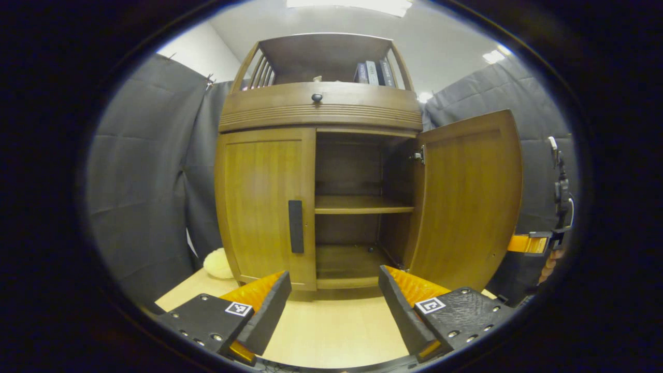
Looking at this photo, what's the depth of the spot at (279,302)?
Answer:
10 centimetres
Give me the direct distance from the spot at (199,203) to the spot at (279,302).
Answer:
105 centimetres
Please give distance of the spot at (431,293) from the spot at (289,307).
Answer:
42 centimetres
